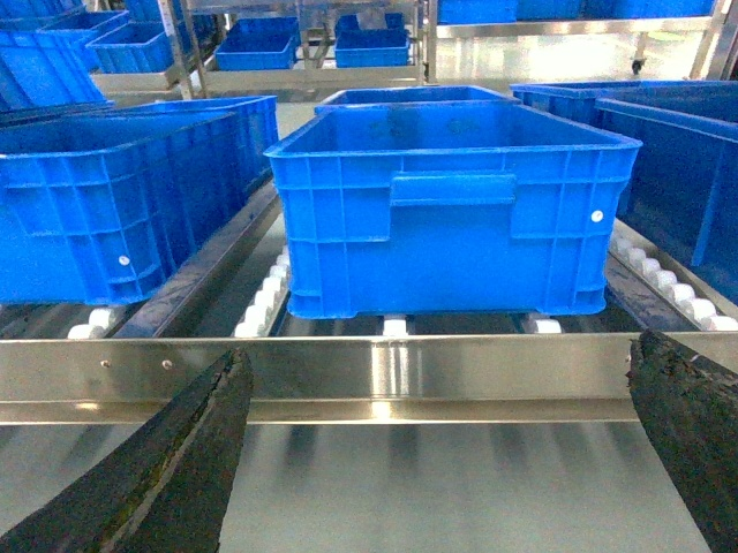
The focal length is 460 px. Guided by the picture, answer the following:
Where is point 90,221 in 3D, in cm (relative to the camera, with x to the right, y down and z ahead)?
(-29.0, -6.4, 45.7)

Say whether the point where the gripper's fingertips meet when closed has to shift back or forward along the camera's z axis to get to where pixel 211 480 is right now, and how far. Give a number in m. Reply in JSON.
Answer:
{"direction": "back", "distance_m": 0.022}

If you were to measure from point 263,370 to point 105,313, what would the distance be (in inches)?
8.22

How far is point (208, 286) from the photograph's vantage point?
0.526m

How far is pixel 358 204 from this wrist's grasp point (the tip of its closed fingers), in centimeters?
32.1

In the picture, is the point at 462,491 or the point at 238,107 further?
the point at 238,107

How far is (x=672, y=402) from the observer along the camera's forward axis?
0.082m

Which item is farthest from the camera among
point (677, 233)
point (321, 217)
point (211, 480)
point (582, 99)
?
point (582, 99)

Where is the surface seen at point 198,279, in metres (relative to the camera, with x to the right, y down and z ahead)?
(-0.204, -0.007, 0.516)

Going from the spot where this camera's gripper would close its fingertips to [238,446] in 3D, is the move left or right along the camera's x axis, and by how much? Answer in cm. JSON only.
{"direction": "left", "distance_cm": 3.6}

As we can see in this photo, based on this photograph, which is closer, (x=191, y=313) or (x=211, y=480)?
(x=211, y=480)

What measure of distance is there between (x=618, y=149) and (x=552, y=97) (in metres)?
0.616

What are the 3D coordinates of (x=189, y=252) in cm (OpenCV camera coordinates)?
(-25.2, -4.3, 60.6)

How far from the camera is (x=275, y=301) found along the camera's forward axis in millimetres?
530

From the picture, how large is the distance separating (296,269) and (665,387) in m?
0.375

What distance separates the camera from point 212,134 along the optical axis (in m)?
0.703

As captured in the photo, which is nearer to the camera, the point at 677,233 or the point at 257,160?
the point at 677,233

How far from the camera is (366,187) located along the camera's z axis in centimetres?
39.5

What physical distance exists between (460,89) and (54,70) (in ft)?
3.119

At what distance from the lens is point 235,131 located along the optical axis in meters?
0.811

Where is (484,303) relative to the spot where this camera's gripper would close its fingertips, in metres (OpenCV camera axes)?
(0.094, -0.005, 0.355)

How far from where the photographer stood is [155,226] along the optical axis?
1.710ft

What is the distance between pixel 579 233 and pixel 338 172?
0.223 meters

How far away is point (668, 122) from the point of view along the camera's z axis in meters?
0.563

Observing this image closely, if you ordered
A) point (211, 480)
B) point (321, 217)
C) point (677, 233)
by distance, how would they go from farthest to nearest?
point (677, 233)
point (321, 217)
point (211, 480)

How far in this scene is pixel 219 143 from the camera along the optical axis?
732mm

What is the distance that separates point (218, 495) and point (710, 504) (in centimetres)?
8.4
